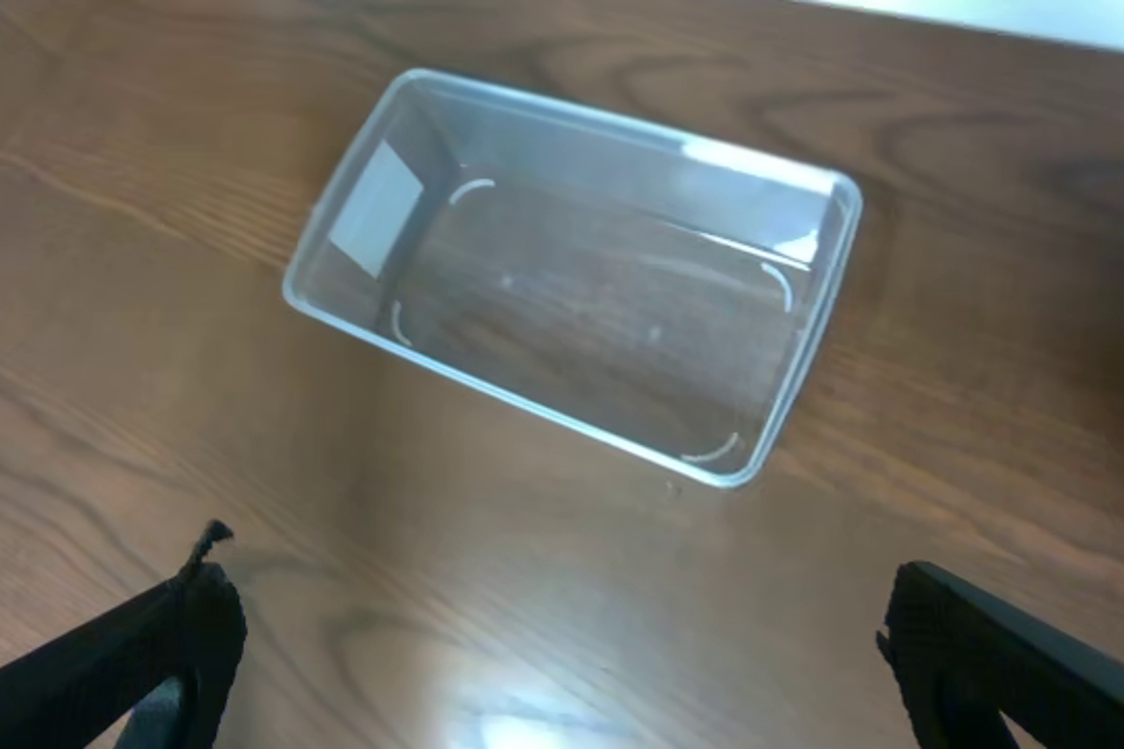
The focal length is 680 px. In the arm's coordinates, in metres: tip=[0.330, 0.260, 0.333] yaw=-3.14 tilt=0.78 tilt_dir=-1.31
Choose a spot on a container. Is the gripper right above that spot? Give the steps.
Container: pixel (585, 256)
Going straight down, the gripper lands at: (695, 603)
Gap right in the image ≈ -0.066 m
Gap up in the image ≈ 0.240 m
Image right, in the arm's axes = (cos(yaw), sin(yaw)) = (cos(-3.14), sin(-3.14)) = (-1.000, -0.002)
Image up, in the arm's axes = (-sin(yaw), cos(yaw)) = (0.002, -1.000)
Move = gap right × image right + gap up × image up = -0.066 × (-1.000, -0.002) + 0.240 × (0.002, -1.000) = (0.066, -0.240) m
Goal = tip + move = (0.330, 0.260) + (0.066, -0.240) = (0.396, 0.020) m
Length of the move = √(0.066² + (-0.240)²) = 0.249 m
Lined up (within 0.02 m)? 0.249 ≥ 0.02, so no
